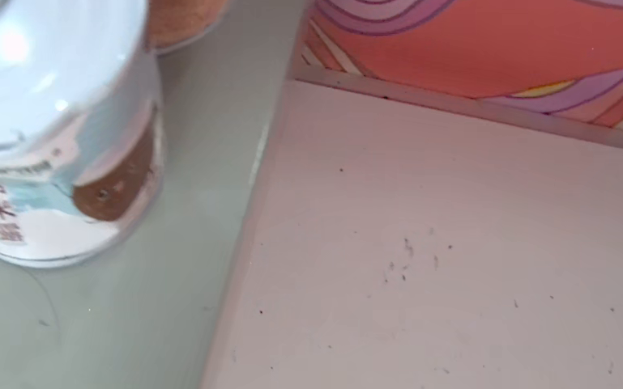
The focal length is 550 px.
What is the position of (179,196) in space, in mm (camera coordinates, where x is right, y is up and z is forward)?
(-43, 0, 174)

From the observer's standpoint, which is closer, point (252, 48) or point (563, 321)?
point (252, 48)

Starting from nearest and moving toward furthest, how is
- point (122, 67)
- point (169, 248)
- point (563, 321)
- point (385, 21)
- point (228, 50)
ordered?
point (122, 67), point (169, 248), point (228, 50), point (563, 321), point (385, 21)

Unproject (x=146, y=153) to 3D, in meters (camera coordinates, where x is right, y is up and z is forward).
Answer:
(-0.046, 0.011, 0.150)

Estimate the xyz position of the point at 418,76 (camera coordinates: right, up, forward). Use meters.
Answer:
(0.103, 0.117, 0.678)

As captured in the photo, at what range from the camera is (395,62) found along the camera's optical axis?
26.31 inches

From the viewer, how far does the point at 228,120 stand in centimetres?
18.9

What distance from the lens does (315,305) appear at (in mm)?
534

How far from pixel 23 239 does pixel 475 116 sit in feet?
1.901

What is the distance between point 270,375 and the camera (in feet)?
1.626

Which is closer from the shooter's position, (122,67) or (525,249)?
(122,67)

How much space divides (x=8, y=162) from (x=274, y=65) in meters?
0.114

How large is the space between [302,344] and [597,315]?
0.856 feet

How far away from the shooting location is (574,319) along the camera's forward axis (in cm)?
57.7

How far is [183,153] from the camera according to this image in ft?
0.594

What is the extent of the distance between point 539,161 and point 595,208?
63mm

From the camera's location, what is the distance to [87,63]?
0.117 m

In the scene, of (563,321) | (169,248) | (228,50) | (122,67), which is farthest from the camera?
(563,321)

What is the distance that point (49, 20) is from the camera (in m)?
0.120

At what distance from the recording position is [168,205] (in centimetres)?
17.2

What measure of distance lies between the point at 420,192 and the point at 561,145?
0.494ft

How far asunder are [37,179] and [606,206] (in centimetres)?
61.5

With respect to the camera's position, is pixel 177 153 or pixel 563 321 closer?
pixel 177 153
